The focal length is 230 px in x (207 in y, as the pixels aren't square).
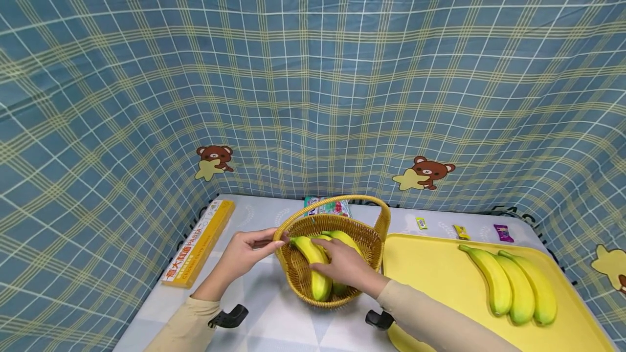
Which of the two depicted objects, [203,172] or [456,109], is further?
[203,172]

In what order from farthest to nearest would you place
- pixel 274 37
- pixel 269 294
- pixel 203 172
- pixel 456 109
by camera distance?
pixel 203 172
pixel 269 294
pixel 456 109
pixel 274 37

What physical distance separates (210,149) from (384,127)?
19.40 inches

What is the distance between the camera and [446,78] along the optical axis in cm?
47.3

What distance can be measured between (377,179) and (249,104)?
1.411 feet

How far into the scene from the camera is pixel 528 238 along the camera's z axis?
656mm

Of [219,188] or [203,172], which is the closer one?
[203,172]

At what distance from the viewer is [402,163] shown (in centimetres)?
64.3

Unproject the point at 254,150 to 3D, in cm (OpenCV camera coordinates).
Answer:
(-17.6, -8.5, 67.3)

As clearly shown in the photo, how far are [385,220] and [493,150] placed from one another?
1.082 feet

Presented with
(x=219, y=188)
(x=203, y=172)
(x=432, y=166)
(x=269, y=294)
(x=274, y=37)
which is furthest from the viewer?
(x=219, y=188)

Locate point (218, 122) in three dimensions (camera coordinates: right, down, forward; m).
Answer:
(-0.260, -0.161, 0.617)

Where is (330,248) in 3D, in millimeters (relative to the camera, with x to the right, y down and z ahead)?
(31, 169, 488)

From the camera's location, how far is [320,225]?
0.659 meters

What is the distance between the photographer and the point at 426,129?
0.557m

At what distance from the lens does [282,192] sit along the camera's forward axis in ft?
2.569

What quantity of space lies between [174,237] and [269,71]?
549mm

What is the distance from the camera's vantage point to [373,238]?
0.623 m

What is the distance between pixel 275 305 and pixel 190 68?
627 mm

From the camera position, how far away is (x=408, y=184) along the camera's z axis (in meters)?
0.684

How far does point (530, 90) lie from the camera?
1.444 feet

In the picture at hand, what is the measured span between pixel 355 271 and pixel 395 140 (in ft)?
1.206
